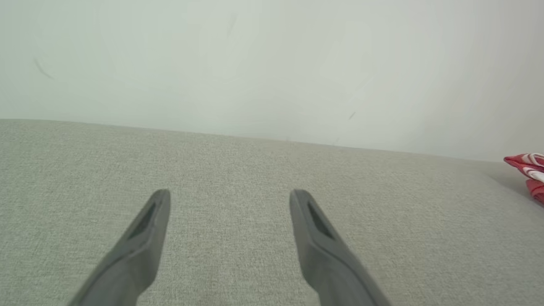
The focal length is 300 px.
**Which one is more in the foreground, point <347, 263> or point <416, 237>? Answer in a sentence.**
Between point <347, 263> and point <416, 237>, the lens is nearest to point <347, 263>.

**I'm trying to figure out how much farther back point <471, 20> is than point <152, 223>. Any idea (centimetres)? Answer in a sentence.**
Along the optical axis, point <471, 20> is offset behind point <152, 223> by 50 centimetres.

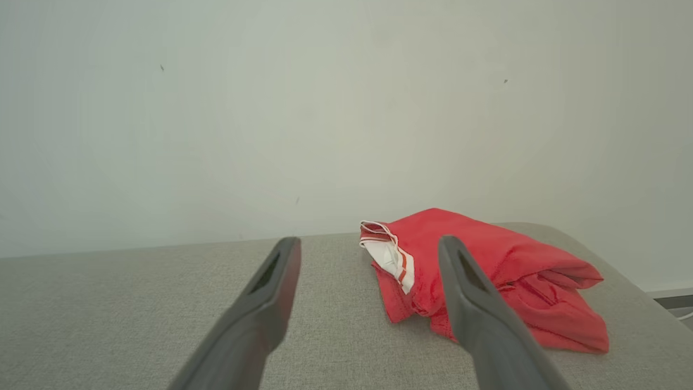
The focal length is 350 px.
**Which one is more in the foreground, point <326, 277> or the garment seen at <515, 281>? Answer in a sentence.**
Between point <326, 277> and the garment seen at <515, 281>, the lens is nearest to the garment seen at <515, 281>.

